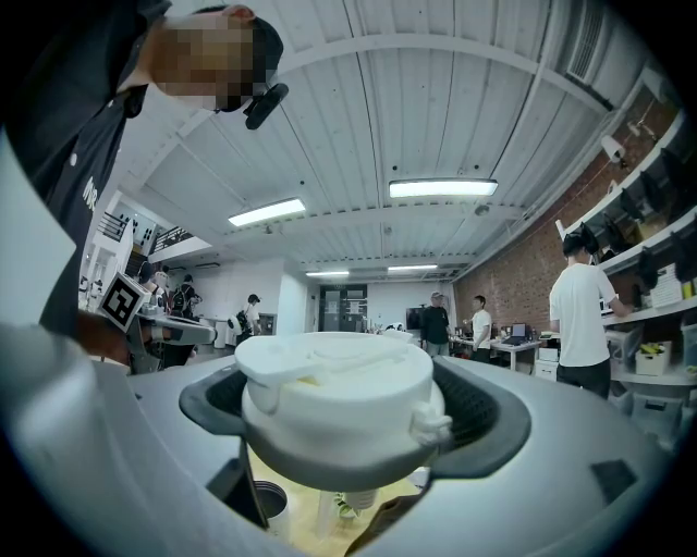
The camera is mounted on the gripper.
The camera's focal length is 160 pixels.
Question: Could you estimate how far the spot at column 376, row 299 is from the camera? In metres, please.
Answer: Approx. 5.44 meters.

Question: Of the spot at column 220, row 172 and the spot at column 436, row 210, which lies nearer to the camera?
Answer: The spot at column 220, row 172.

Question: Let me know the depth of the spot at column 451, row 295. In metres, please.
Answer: Approx. 5.03 meters.

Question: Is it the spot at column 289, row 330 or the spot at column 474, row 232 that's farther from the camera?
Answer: The spot at column 289, row 330.

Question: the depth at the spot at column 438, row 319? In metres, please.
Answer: Approx. 2.60 meters.

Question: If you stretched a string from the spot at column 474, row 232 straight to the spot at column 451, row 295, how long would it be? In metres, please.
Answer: Approx. 2.87 meters.

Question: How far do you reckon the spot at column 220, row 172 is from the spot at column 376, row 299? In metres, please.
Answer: Approx. 5.14 meters.

